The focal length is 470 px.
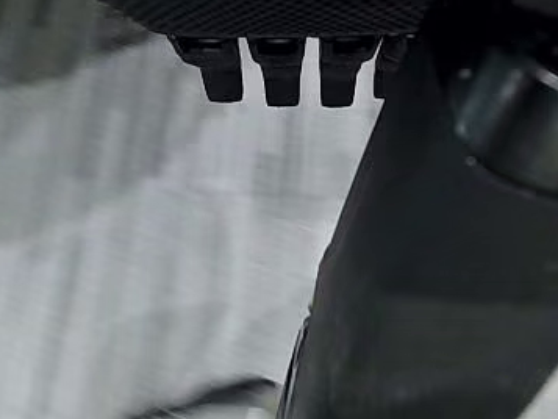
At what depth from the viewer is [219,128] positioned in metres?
0.64

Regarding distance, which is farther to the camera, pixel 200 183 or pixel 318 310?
pixel 200 183

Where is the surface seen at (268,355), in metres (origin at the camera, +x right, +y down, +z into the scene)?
(-0.012, 0.171, 0.585)

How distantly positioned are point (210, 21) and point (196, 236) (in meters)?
0.55

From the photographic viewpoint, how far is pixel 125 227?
632 mm

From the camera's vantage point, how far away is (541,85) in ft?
0.14

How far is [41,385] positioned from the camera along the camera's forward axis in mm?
614

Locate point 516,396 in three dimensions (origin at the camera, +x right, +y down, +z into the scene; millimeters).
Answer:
(32, 25, 65)

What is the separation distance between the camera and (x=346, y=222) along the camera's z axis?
2.77 inches

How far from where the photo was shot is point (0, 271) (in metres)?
0.64

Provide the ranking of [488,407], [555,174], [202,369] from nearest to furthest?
[555,174], [488,407], [202,369]

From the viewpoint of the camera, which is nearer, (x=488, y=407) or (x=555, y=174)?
(x=555, y=174)

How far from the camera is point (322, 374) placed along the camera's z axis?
0.08m

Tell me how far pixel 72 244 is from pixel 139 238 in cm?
8.8

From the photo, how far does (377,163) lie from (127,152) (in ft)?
2.07

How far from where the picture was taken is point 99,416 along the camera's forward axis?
600mm

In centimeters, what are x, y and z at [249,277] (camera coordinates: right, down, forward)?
(-3.6, 8.3, 60.3)

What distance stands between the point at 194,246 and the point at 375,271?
1.865 ft

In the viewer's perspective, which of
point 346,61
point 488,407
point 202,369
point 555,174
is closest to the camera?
point 555,174

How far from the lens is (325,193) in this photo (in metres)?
0.61

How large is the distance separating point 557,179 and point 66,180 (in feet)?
2.24

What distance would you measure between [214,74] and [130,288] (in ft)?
1.75
